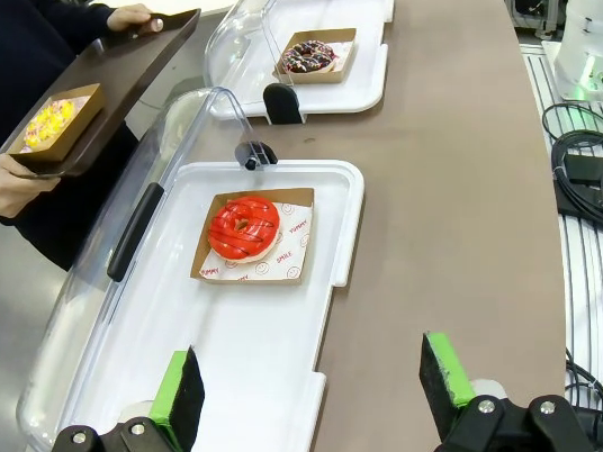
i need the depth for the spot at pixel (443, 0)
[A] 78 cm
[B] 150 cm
A

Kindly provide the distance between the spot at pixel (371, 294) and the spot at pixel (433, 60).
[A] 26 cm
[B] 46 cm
B

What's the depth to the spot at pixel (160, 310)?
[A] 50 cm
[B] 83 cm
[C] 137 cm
A

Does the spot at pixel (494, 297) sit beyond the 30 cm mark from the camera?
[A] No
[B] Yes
B

